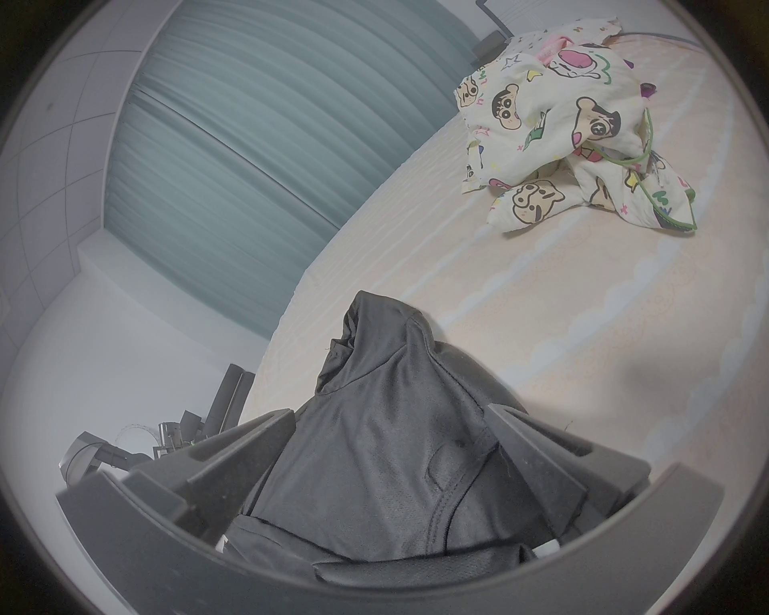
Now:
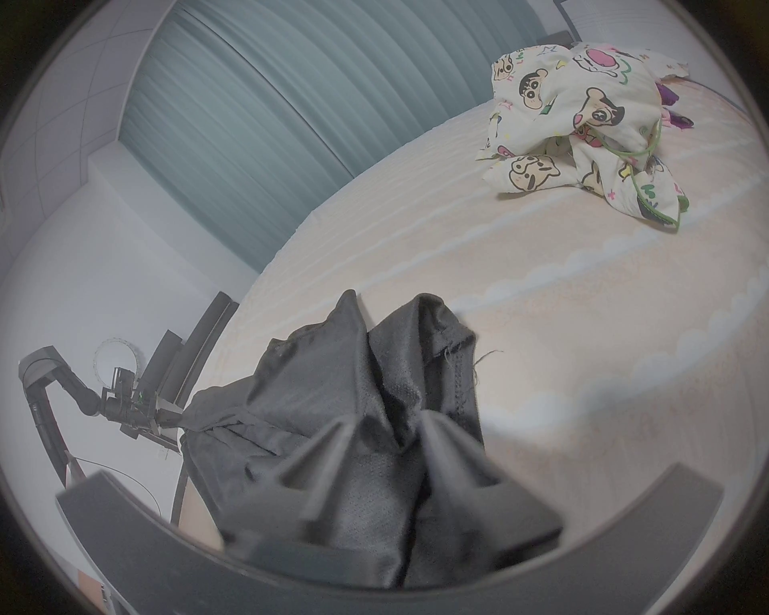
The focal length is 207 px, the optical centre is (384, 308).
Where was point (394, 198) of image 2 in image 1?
[390, 250]
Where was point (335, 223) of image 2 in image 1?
[333, 284]
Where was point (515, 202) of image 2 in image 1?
[526, 238]
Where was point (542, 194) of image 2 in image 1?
[551, 223]
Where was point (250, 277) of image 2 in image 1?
[260, 345]
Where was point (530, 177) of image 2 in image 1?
[535, 208]
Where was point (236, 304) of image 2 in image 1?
[249, 373]
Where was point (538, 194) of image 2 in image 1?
[547, 224]
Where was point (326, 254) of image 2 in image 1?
[334, 321]
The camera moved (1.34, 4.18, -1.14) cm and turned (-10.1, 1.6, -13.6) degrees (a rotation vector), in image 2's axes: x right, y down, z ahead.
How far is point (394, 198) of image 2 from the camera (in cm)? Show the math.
Same point in image 1: (390, 250)
Lens distortion: too large to triangulate
Estimated depth ≈ 37.1 cm
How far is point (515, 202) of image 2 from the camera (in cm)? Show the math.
Same point in image 1: (526, 238)
Lens distortion: too large to triangulate
Estimated depth ≈ 16.4 cm
